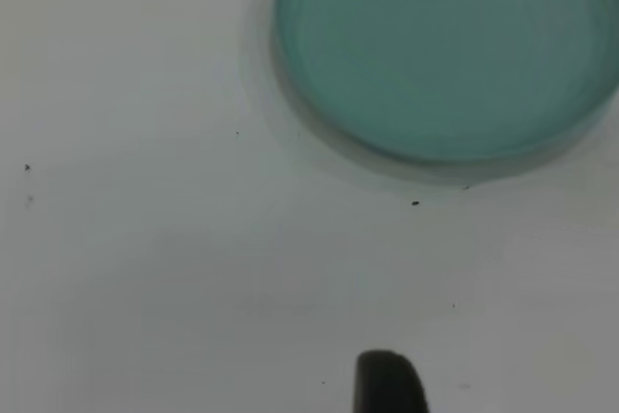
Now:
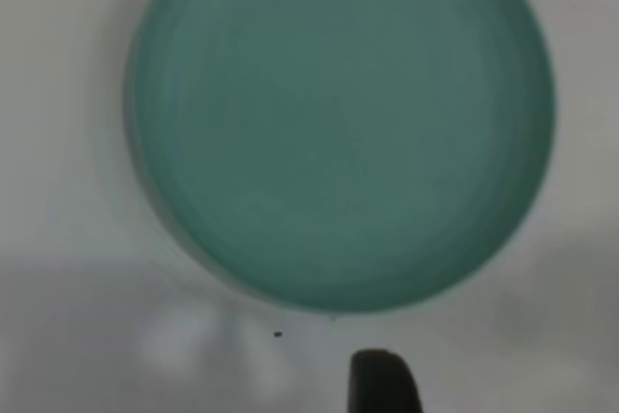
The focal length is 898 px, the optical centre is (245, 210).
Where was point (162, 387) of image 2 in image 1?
[313, 248]
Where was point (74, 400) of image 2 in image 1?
[238, 261]
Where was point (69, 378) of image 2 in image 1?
[234, 244]
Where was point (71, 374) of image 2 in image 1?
[235, 240]
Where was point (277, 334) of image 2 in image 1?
[414, 203]
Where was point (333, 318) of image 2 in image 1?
[462, 186]
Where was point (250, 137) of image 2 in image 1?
[372, 57]
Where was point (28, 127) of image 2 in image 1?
[195, 68]
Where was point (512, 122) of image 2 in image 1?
[603, 25]
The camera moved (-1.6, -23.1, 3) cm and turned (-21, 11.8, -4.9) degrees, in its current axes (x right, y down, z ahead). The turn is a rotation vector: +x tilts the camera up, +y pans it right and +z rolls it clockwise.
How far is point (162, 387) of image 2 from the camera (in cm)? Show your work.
Match in image 1: (313, 248)
Lens distortion: small
With the camera's turn undone = (313, 248) rotated by (21, -11.8, 4.9) degrees = (135, -96)
Parallax in y = -96 − 387 = -483 px
Pixels from centre = -96 − 210 = -306 px
Depth = (focal length × move down − pixels from centre × move ahead) / parallax = (898 × (-23.1) − (-306) × 3) / (-483) = (-20743.8 − (-918)) / (-483) = -19825.8 / (-483) = 41.0 cm
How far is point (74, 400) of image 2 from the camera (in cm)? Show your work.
Match in image 1: (238, 261)
Lens distortion: small
With the camera's turn undone = (238, 261) rotated by (21, -11.8, 4.9) degrees = (53, -91)
Parallax in y = -91 − 400 = -491 px
Pixels from centre = -91 − 210 = -301 px
Depth = (focal length × move down − pixels from centre × move ahead) / parallax = (898 × (-23.1) − (-301) × 3) / (-491) = (-20743.8 − (-903)) / (-491) = -19840.8 / (-491) = 40.4 cm
